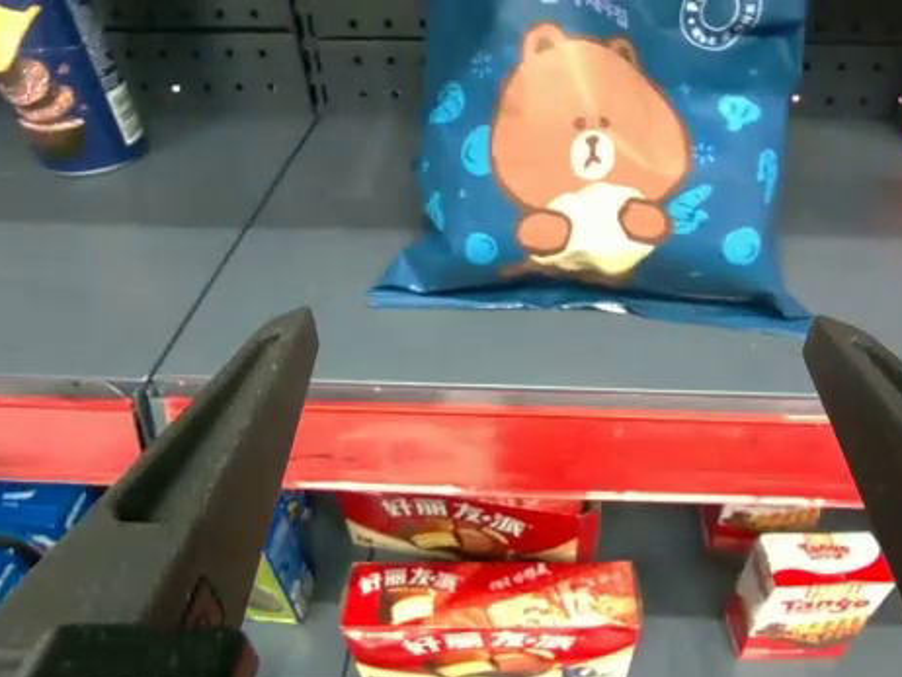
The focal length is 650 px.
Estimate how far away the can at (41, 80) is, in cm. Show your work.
Physical size: about 5.8 cm
Opposite edges: (4, 96), (108, 52)
Apparent size = sqrt((108 - 4)^2 + (96 - 52)^2) = 113 px
Distance = focal length * physical size / apparent size = 650 * 5.8 / 113 = 33.4 cm
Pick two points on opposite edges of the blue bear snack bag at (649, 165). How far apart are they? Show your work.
Physical size: about 14.4 cm
Opposite edges: (418, 165), (781, 165)
Apparent size = 781 - 418 = 363 px
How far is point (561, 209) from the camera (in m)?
0.24
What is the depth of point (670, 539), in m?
0.60
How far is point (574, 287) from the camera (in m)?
0.28
